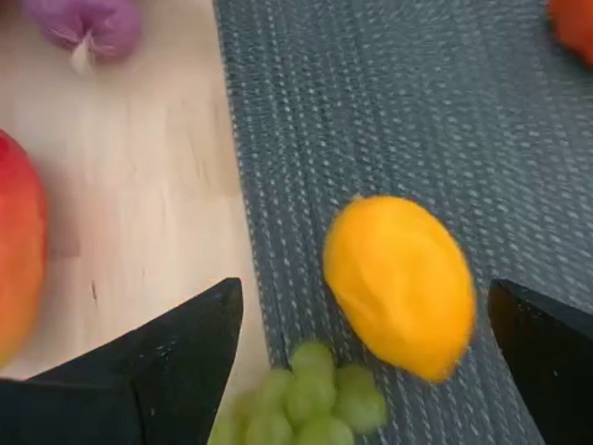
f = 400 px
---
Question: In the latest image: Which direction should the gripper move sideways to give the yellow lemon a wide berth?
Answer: left

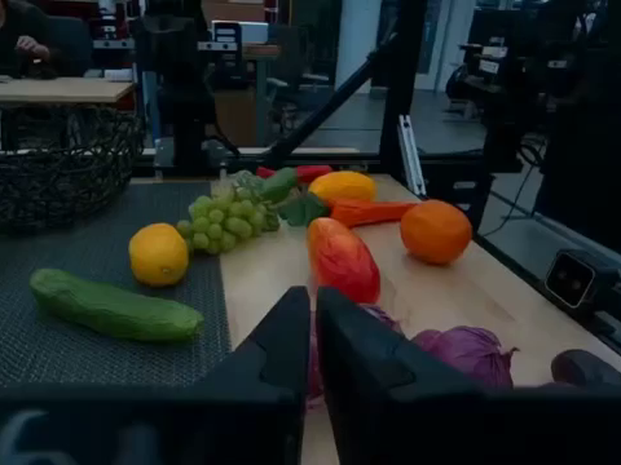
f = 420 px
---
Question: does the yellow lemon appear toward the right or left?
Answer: left

